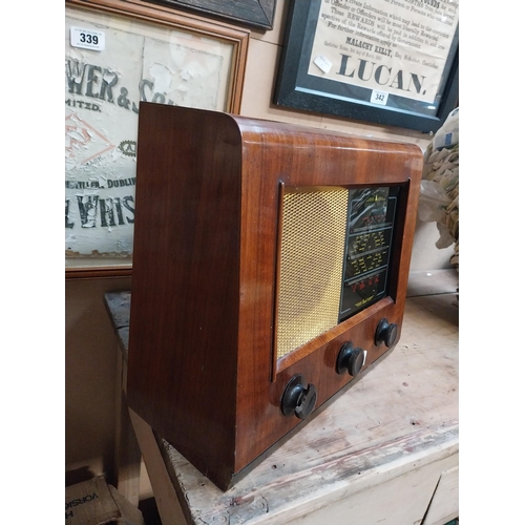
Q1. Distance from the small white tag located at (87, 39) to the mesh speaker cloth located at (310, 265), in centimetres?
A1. About 50.3 centimetres apart.

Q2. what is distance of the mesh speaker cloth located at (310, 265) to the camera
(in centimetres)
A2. About 72.4 centimetres.

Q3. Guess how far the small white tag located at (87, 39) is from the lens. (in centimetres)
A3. Estimated at 86.8 centimetres.

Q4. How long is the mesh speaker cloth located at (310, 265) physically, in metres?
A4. That's around 0.203 metres.

